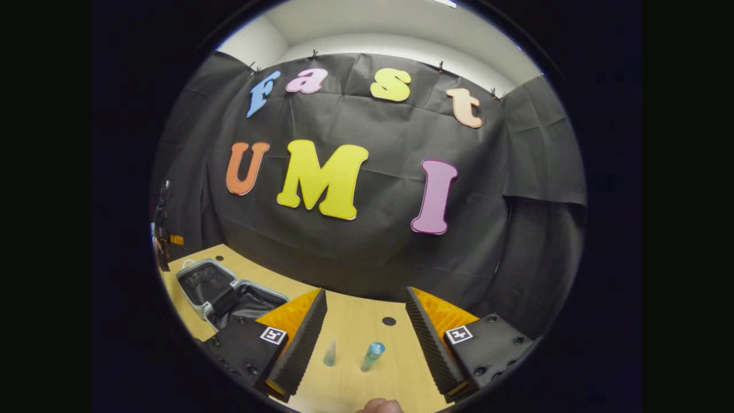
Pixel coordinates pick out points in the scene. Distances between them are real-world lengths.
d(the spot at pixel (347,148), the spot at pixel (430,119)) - 0.385 m
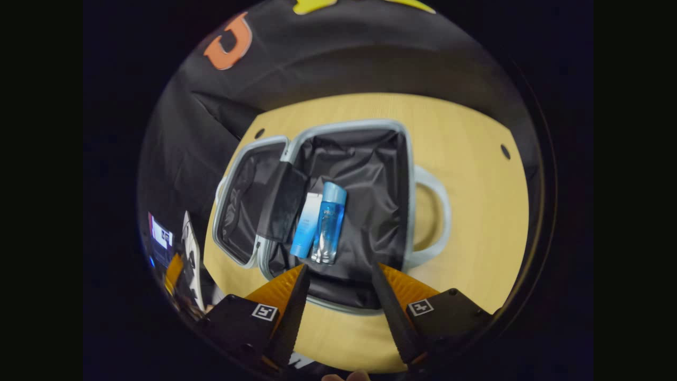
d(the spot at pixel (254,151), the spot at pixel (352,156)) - 0.276 m
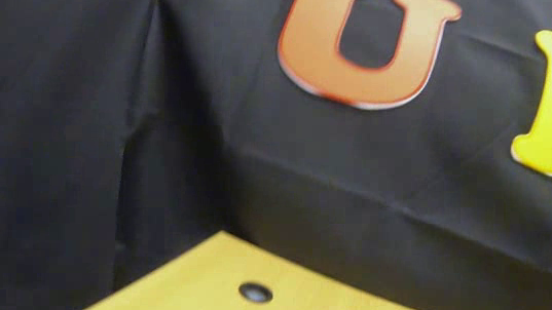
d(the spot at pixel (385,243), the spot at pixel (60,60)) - 0.656 m
